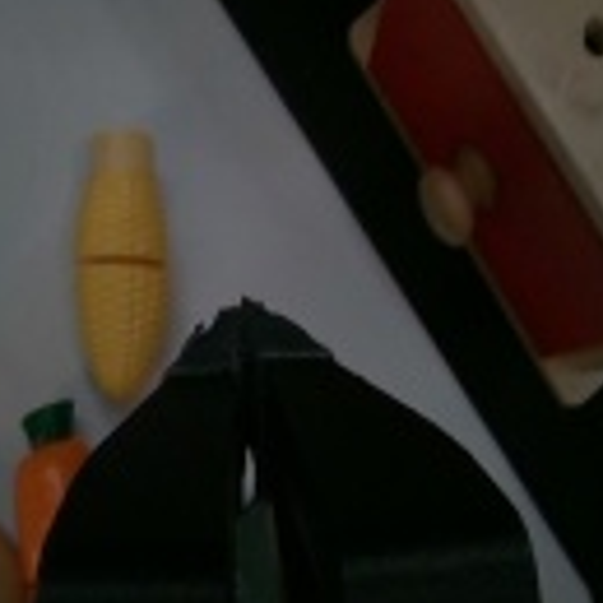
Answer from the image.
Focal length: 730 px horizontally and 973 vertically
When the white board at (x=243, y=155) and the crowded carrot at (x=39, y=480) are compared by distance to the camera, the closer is the crowded carrot.
